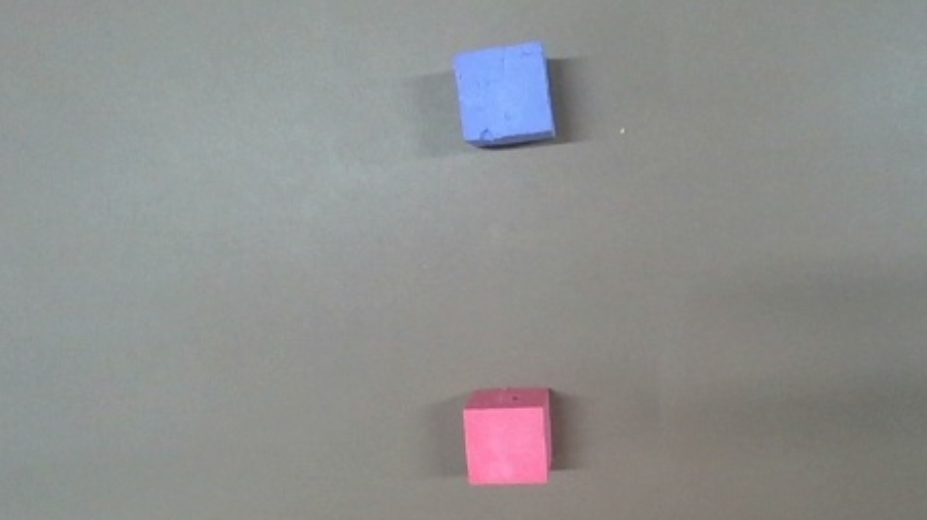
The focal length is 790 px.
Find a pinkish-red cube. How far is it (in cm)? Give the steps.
Pixel: (507, 435)
Edge pixels: (464, 436), (551, 436)
Apparent size = 551 - 464 = 87 px
Real size: about 6.4 cm
Distance = focal length * real size / apparent size = 790 * 6.4 / 87 = 58.1 cm
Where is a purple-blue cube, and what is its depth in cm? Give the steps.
Pixel: (503, 94)
Edge pixels: (499, 48), (511, 145)
Apparent size = sqrt((511 - 499)^2 + (145 - 48)^2) = 98 px
Real size: about 6.3 cm
Distance = focal length * real size / apparent size = 790 * 6.3 / 98 = 50.8 cm
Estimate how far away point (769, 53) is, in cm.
57.4
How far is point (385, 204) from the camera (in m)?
0.608
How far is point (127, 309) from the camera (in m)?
0.634
